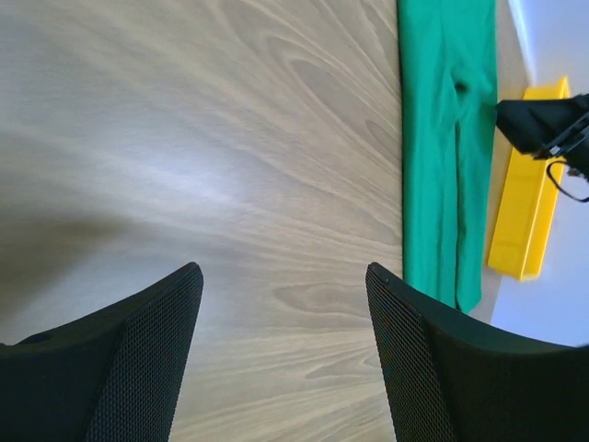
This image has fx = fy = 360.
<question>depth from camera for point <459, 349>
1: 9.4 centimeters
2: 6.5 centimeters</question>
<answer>2</answer>
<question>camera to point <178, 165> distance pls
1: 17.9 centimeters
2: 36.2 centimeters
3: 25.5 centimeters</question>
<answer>1</answer>
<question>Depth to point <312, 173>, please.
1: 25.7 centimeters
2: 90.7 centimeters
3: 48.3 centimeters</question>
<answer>1</answer>
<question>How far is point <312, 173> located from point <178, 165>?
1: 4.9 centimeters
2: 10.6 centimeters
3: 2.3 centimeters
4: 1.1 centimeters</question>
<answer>2</answer>
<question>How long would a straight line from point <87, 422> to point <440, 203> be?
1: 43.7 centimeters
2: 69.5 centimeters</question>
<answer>1</answer>
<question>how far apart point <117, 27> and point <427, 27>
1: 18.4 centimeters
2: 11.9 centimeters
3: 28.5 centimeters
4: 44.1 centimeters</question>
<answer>3</answer>
